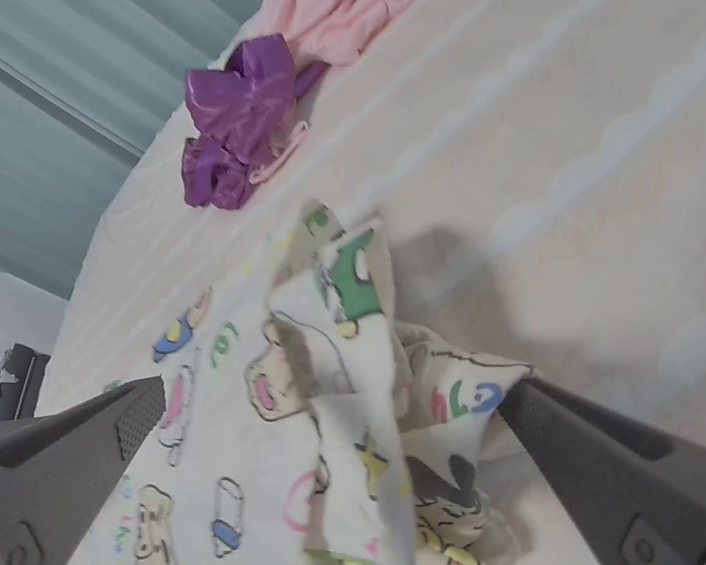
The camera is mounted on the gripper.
distance from pixel (121,20) to pixel (116,161) (metres) ... 0.713
pixel (74,13) distance to camera (metres) ... 0.896
range to pixel (396,88) (metres) ... 0.228
distance camera to pixel (116,161) (metres) ... 1.481
pixel (69,190) to pixel (127,55) dist (metres) ... 0.868
pixel (127,55) depth (metres) ... 1.105
